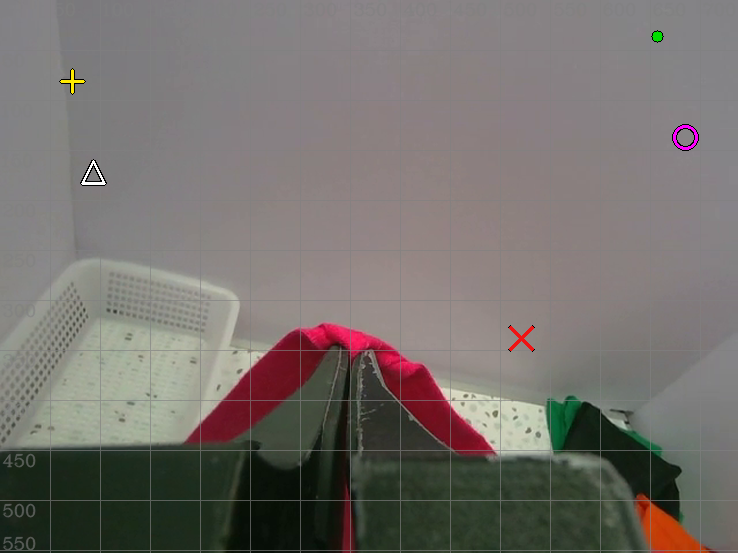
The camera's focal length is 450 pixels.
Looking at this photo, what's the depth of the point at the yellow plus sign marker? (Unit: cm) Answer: It's roughly 53.8 cm from the lens.
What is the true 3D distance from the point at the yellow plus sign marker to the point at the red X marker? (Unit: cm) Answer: That's roughly 81.1 cm.
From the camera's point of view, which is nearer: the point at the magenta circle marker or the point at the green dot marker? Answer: That would be the point at the green dot marker.
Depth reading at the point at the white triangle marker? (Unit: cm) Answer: Estimated at 61.5 cm.
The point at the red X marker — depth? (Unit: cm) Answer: About 86.9 cm from the camera.
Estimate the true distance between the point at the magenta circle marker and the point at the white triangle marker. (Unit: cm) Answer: Roughly 81.5 cm.
